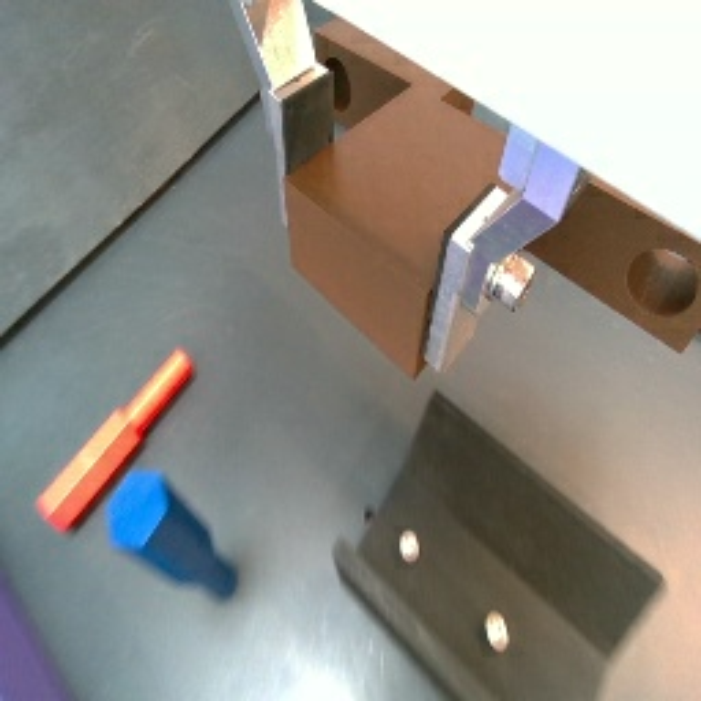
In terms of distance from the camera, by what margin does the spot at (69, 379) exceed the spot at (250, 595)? About 2.6 inches
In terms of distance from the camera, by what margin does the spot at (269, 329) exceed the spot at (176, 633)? About 3.0 inches
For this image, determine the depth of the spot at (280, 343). About 11.7 inches
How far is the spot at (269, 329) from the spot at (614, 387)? About 8.9 inches
